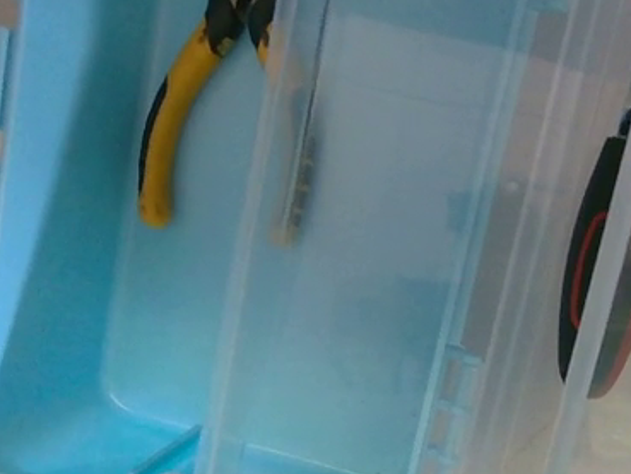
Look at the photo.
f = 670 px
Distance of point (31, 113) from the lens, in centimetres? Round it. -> 23
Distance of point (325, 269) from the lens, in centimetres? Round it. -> 27
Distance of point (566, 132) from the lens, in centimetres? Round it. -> 24
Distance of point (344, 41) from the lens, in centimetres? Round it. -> 26
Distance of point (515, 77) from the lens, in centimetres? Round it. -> 25
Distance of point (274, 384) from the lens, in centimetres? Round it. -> 28
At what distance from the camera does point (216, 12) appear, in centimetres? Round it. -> 27
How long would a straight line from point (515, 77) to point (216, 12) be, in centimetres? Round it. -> 12
